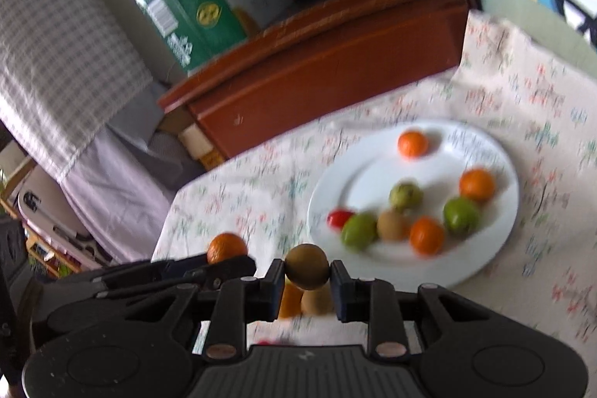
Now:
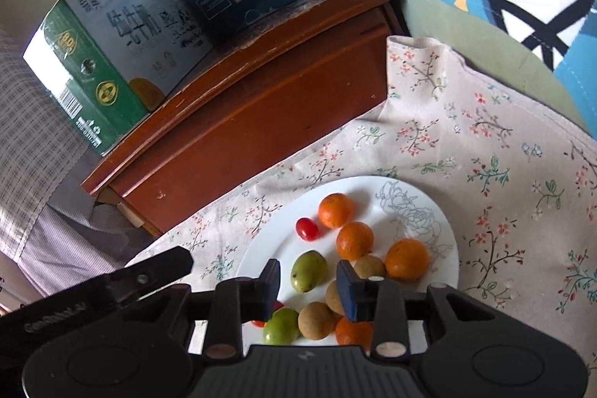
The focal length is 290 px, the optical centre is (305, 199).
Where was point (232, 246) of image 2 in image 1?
[305, 171]
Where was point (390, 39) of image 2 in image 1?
[471, 13]
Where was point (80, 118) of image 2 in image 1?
[173, 36]
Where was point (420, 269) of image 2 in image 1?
[488, 193]
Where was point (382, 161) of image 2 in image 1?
[453, 114]
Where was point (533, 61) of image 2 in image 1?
[583, 45]
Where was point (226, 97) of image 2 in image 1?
[323, 36]
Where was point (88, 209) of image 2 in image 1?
[149, 134]
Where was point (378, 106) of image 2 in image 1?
[451, 69]
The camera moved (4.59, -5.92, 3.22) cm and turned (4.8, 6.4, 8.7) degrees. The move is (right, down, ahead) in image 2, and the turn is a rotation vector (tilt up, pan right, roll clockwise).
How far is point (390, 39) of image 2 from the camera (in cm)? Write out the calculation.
In image 1: (471, 13)
Lens distortion: too large to triangulate
Depth by eye ≈ 24.5 cm
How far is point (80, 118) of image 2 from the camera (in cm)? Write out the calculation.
In image 1: (173, 36)
Lens distortion: too large to triangulate
Depth by eye ≈ 27.8 cm
